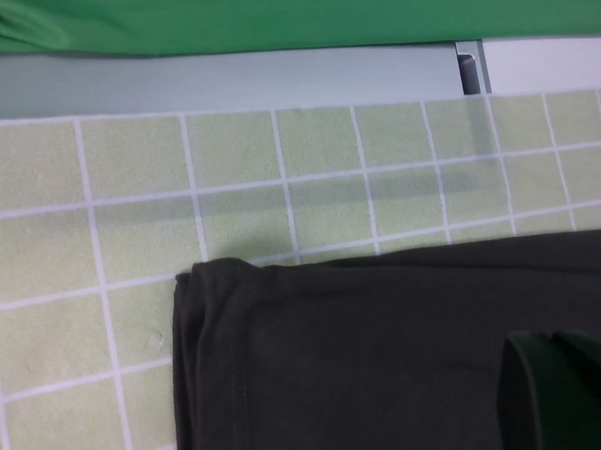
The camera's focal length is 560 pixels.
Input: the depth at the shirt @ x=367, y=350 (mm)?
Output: That's 288 mm.
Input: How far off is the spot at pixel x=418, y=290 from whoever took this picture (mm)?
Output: The spot at pixel x=418, y=290 sits about 301 mm away.
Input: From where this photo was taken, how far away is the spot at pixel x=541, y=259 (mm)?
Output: Somewhere near 336 mm.
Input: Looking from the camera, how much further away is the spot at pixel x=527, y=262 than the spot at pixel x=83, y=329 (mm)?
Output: 78 mm.
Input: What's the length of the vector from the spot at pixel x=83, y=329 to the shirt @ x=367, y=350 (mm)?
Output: 135 mm
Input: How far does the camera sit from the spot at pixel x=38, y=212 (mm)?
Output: The spot at pixel x=38, y=212 sits about 257 mm away.
